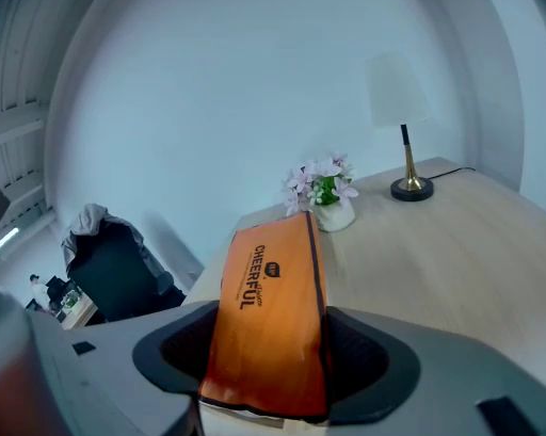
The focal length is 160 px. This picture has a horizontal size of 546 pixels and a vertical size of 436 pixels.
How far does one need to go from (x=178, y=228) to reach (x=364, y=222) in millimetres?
1107

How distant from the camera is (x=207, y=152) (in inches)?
29.03

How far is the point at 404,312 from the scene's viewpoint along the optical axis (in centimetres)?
17.2

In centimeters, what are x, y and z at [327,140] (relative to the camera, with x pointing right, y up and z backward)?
(22.2, 32.1, -60.4)

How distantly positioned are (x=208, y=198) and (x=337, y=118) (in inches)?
29.13

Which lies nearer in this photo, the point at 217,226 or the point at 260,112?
the point at 260,112

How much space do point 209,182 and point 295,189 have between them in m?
0.608

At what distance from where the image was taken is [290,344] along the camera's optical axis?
0.083 metres

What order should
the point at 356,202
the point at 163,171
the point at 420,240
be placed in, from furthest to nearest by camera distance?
the point at 163,171 → the point at 356,202 → the point at 420,240

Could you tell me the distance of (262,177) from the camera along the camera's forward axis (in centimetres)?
74.0

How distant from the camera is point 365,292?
0.233m

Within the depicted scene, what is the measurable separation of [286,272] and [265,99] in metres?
0.706

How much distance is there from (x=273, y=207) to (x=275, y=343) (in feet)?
2.256

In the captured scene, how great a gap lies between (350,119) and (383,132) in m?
0.148

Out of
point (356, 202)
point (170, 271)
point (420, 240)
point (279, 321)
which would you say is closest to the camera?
point (279, 321)

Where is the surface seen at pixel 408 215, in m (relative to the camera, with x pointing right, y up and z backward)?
(0.340, 0.009, -0.329)

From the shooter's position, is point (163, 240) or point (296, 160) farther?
point (163, 240)

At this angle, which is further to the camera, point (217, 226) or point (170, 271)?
point (170, 271)

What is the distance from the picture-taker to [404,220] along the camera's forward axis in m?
0.326

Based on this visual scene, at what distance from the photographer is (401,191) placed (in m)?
0.387

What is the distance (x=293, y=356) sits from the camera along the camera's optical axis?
78 millimetres

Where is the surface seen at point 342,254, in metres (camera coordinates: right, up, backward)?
(0.156, -0.080, -0.333)

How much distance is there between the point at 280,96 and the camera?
562 millimetres
